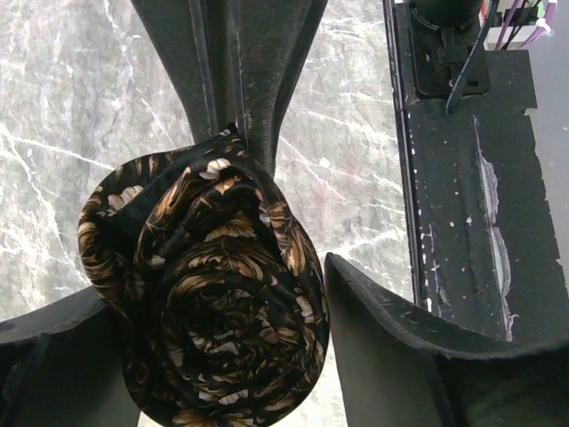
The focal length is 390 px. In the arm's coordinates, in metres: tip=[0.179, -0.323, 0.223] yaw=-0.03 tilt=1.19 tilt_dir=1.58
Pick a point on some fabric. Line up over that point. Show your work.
Fabric: pixel (198, 257)
Where the gripper would land: (246, 260)
Offset right in the picture ≈ -0.005 m
Offset up in the picture ≈ -0.009 m
Picture right, in the arm's axes = (cos(yaw), sin(yaw)) = (cos(-0.03), sin(-0.03)) = (1.000, -0.030)
Picture up, in the arm's axes = (-sin(yaw), cos(yaw)) = (0.030, 1.000)
Move = offset right · picture right + offset up · picture up = -0.005 · (1.000, -0.030) + (-0.009) · (0.030, 1.000) = (-0.005, -0.009) m
Goal = tip + move = (0.179, -0.323) + (-0.005, -0.009) = (0.174, -0.332) m
Length of the move = √((-0.005)² + (-0.009)²) = 0.010 m
Lined up already (within 0.02 m)? 0.010 < 0.02, so yes
